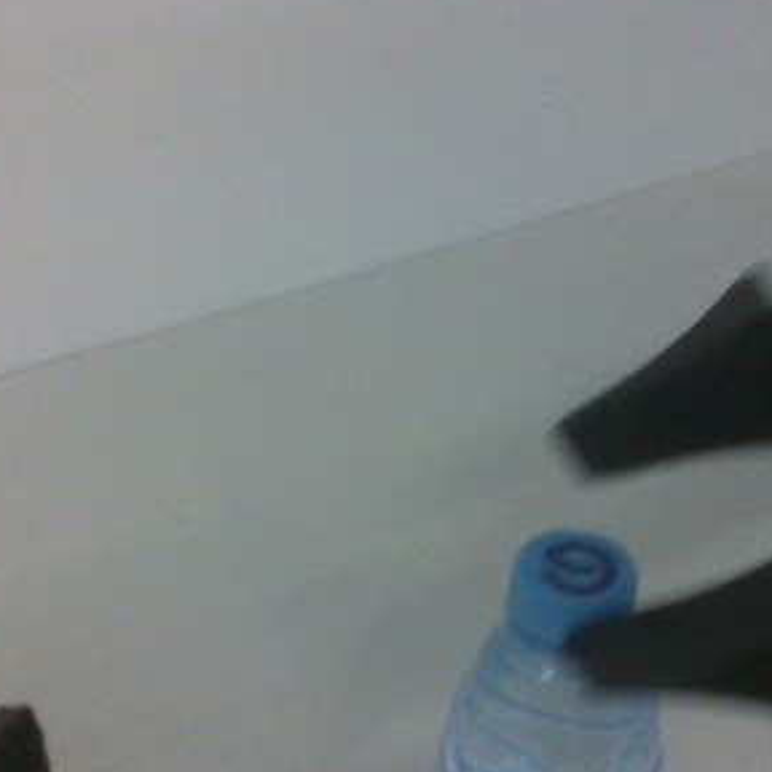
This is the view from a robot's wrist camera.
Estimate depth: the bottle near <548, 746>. 31.7 centimetres
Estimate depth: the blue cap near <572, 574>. 30.0 centimetres
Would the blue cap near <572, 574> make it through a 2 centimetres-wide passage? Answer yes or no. no
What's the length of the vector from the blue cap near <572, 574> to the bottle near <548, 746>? 4.9 centimetres
